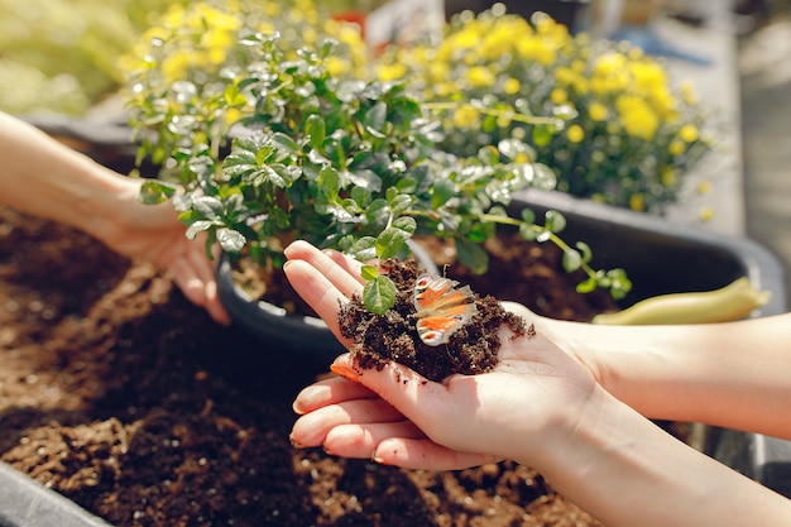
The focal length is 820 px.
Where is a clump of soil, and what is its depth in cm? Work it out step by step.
Location: (407, 340)
Opposite edges: (340, 322), (522, 335)
Span in pixels = sqrt((522 - 340)**2 + (335 - 322)**2) = 182 px
True span ~ 9.0 cm
Distance = focal length * true span / span in pixels = 820 * 9.0 / 182 = 40.5 cm
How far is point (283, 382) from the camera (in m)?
0.534
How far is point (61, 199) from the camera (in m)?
0.564
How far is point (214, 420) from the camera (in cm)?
49.4
